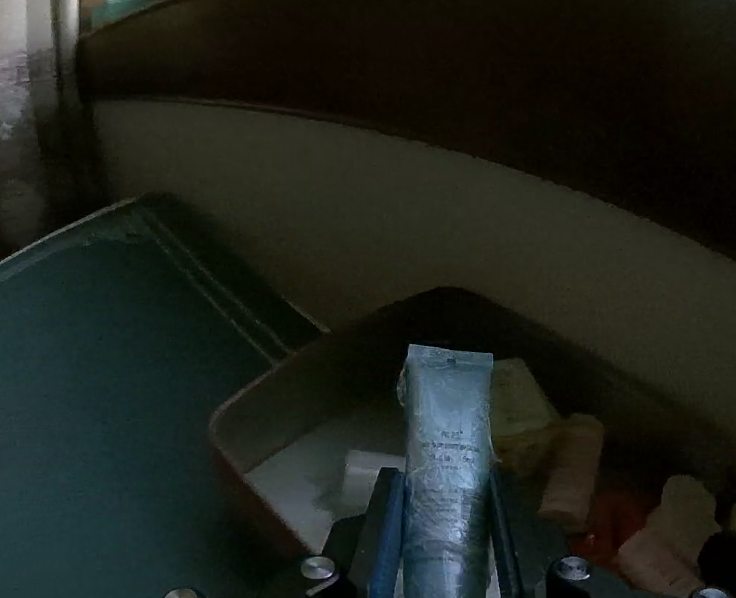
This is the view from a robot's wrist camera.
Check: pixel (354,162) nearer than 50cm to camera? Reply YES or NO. YES
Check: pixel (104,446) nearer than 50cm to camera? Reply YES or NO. YES
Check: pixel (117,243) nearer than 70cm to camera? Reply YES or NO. YES
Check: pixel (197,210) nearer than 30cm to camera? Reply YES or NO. NO
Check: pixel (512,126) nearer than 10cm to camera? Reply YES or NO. NO
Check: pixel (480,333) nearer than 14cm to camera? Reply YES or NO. NO
